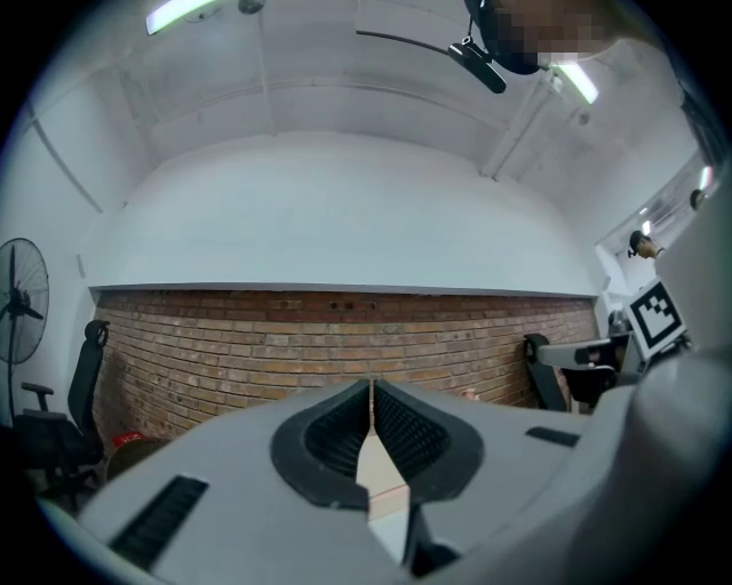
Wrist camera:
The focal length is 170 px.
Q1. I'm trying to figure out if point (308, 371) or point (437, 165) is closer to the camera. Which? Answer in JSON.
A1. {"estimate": "point (308, 371)"}

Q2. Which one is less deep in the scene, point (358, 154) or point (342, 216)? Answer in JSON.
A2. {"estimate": "point (342, 216)"}

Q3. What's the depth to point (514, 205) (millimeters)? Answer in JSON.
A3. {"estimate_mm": 1328}

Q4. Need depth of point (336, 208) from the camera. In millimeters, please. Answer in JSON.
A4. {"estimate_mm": 896}

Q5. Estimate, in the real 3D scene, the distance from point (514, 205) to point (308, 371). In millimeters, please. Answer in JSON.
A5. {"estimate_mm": 2231}

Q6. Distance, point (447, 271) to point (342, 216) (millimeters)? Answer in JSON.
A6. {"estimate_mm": 627}

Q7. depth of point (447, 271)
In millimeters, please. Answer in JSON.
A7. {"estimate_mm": 839}

